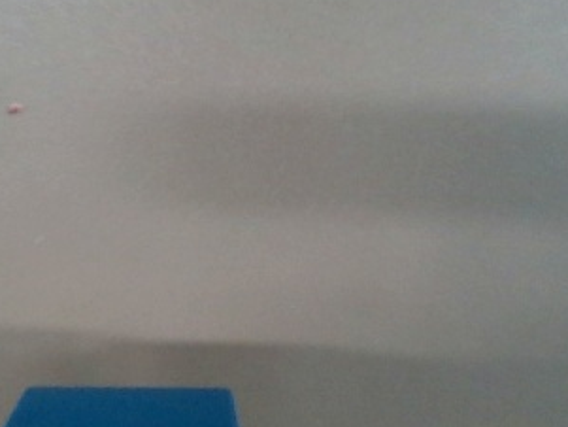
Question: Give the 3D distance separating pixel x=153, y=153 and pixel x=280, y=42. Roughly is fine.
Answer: 0.05 m.

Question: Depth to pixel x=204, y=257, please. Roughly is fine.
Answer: 0.22 m.

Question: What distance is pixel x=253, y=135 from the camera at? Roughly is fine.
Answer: 0.21 m.

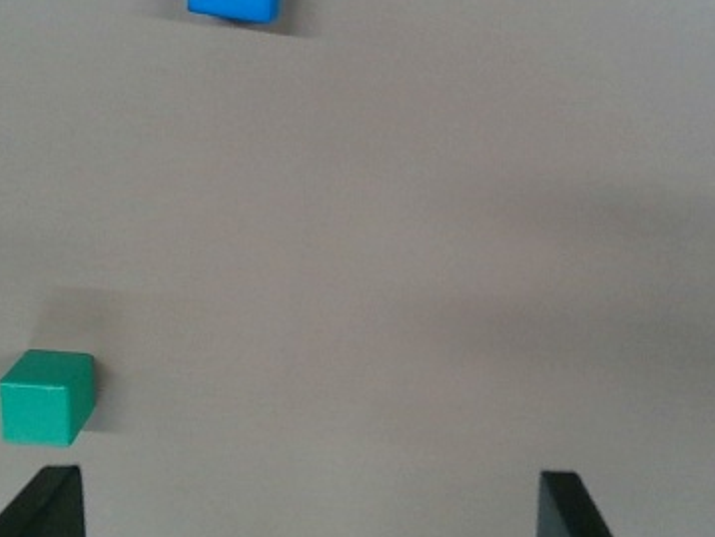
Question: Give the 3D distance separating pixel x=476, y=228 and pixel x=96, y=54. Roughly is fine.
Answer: 0.29 m.

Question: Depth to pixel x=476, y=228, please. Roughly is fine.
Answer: 0.55 m.

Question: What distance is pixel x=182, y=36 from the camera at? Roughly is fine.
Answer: 0.51 m.

